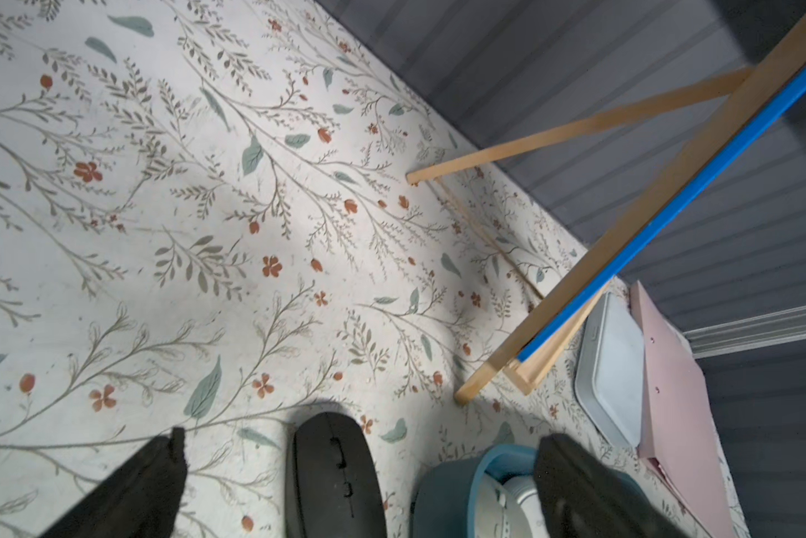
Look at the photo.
Input: In the direction the gripper is pointing, how far off is the black mouse? In cm, please.
Output: The black mouse is 6.1 cm ahead.
Input: Is the easel less than 10 cm from where the fingers end?
Output: no
Input: what in-plane offset gets the end effector aligned with the black mouse in the wrist cam view
In cm, please.
Output: 1.1 cm to the left and 13.5 cm down.
